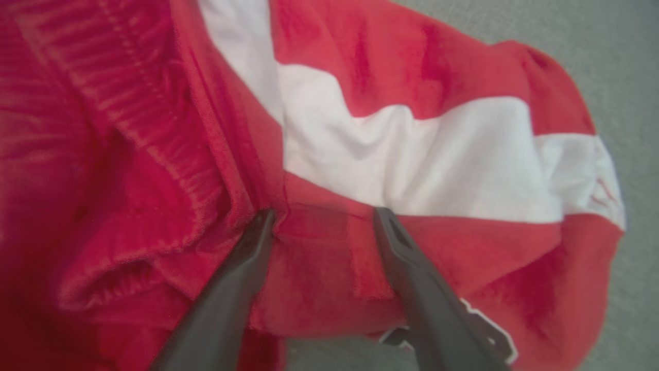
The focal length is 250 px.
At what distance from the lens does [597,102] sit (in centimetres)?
10.2

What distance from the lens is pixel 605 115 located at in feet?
0.33

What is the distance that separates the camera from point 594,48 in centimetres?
10.8

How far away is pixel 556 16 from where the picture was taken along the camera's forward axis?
0.11 metres

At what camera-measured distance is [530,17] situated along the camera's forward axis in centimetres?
10.6

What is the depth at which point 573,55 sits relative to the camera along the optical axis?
0.10 meters

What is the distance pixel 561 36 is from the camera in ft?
0.34

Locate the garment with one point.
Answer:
(411, 154)
